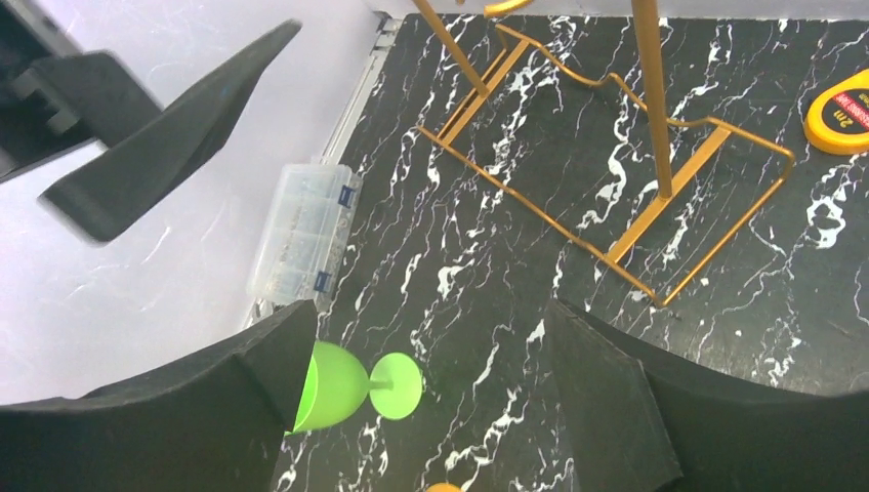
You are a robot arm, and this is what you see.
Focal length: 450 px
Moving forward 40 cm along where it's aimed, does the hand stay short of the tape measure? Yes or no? No.
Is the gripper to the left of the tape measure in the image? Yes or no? Yes.
